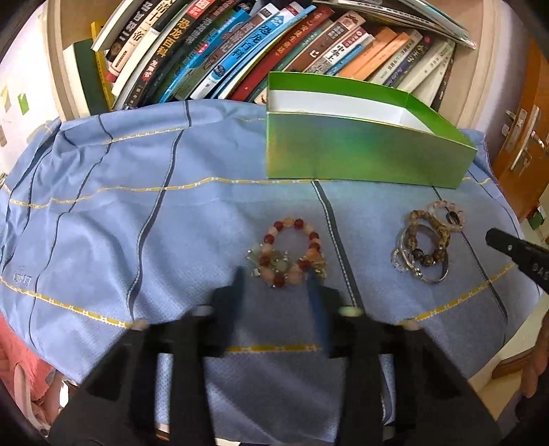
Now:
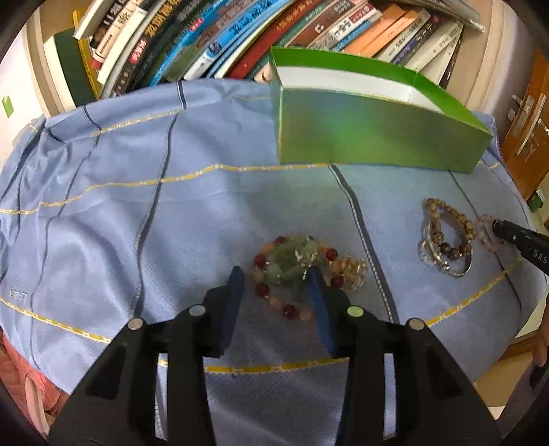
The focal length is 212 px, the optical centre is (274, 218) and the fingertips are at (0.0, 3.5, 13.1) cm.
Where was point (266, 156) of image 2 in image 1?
[257, 171]
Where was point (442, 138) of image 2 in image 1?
[428, 156]
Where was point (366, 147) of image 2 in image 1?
[350, 165]
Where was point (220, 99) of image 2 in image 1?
[221, 119]
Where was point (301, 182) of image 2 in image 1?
[284, 195]
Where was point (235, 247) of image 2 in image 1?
[223, 246]
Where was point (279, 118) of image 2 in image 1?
[267, 139]
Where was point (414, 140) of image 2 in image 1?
[399, 158]
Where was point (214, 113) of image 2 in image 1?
[215, 131]
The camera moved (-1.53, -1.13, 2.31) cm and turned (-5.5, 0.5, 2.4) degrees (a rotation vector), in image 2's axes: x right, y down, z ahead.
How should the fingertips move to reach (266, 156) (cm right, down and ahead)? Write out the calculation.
In image 1: (257, 171)
Lens distortion: small
Without the rotation = (257, 171) rotated by (5.5, -0.5, -2.4) degrees = (252, 150)
Shift in x = 252 − 266 = -14 px
Pixels from centre = 252 − 274 = -22 px
Depth = (focal length × move right − pixels from centre × move ahead) / shift = (212 × (-1.53) − (-22) × 2.31) / (-14) = (-324.36 − (-50.82)) / (-14) = -273.54 / (-14) = 19.5 cm
Right of the camera ≈ -0.8 cm
Down from the camera ≈ -5.9 cm
Offset = (right, down, depth) − fingertips = (-0.8, -5.9, 19.5) − (0.0, 3.5, 13.1) = (-0.8, -9.4, 6.4) cm
Between the fingers? no
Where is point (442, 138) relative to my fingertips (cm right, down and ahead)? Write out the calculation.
In image 1: (428, 156)
Lens distortion: too large to triangulate
Depth ≈ 15.4 cm
Right of the camera ≈ 17.2 cm
Down from the camera ≈ -8.2 cm
Offset = (right, down, depth) − fingertips = (17.2, -8.2, 15.4) − (0.0, 3.5, 13.1) = (17.2, -11.7, 2.3) cm
Between the fingers? no
